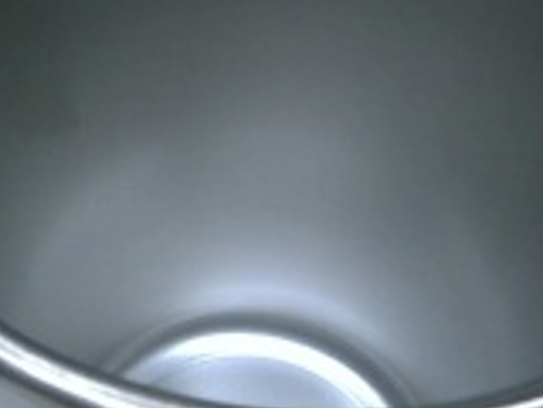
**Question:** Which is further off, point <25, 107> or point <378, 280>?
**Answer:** Point <378, 280>

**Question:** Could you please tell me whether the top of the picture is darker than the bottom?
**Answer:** Yes, it is darker.

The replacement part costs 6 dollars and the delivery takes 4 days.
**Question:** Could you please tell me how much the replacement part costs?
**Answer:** The replacement part costs 6 dollars.

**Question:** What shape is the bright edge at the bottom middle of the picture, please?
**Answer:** A curved arc

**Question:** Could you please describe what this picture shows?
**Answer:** It shows a blurry close-up of a smooth, grey, metallic-looking surface, with shiny curved edges near the bottom.

